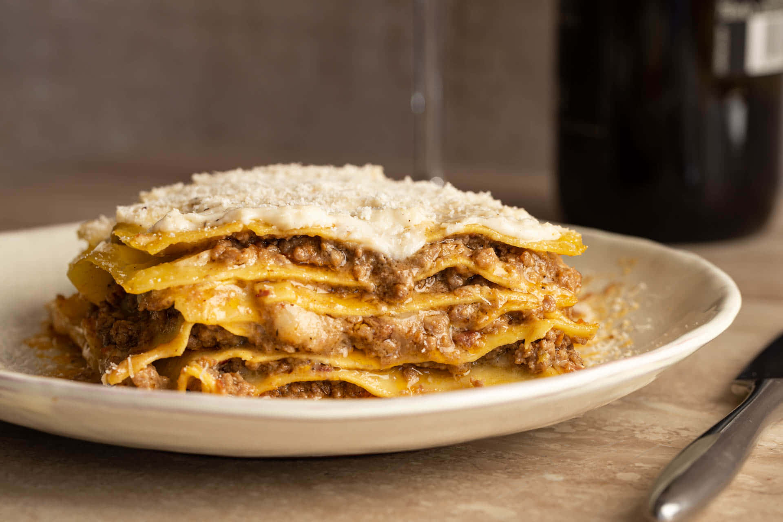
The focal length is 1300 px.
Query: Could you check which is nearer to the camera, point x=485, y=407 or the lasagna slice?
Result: Closer: point x=485, y=407
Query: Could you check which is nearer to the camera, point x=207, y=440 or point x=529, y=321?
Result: Closer: point x=207, y=440
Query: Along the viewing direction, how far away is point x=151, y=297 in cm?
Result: I'd say 29.9 cm.
